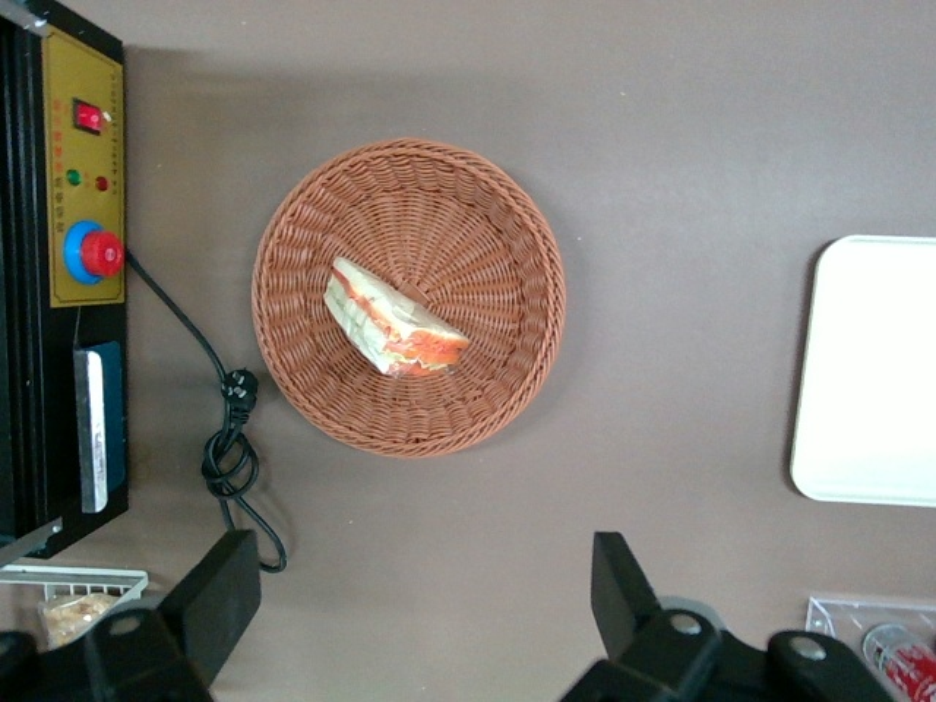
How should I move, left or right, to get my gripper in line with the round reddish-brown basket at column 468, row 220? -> right
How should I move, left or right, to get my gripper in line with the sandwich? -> left
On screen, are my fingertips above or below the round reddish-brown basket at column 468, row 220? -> below
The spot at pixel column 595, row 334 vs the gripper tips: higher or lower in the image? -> higher
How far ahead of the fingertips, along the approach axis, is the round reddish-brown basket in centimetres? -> 41.2
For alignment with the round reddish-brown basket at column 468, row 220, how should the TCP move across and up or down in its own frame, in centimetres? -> right by 1.1, then up by 12.0
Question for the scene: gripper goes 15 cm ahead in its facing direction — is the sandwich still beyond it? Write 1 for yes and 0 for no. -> 1
